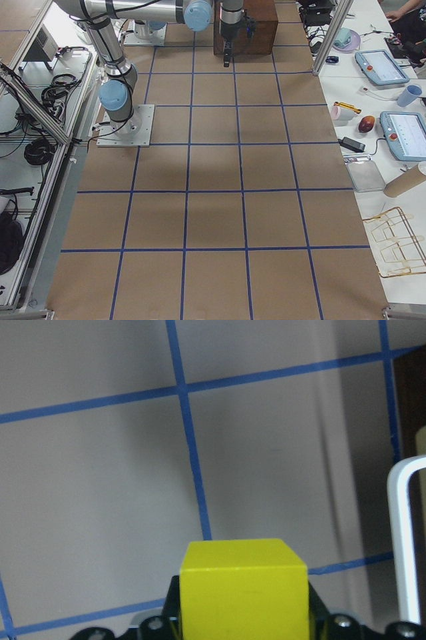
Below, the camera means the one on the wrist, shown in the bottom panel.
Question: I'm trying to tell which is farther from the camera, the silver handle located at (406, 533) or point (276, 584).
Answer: The silver handle located at (406, 533)

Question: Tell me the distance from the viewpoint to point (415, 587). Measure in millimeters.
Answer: Approximately 222 millimeters

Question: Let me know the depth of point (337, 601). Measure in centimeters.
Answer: Approximately 38.4 centimeters

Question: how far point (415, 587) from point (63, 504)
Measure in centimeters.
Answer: Approximately 33.8 centimeters

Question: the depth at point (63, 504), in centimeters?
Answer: Approximately 34.1 centimeters

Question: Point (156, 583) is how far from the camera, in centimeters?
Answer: Approximately 36.1 centimeters

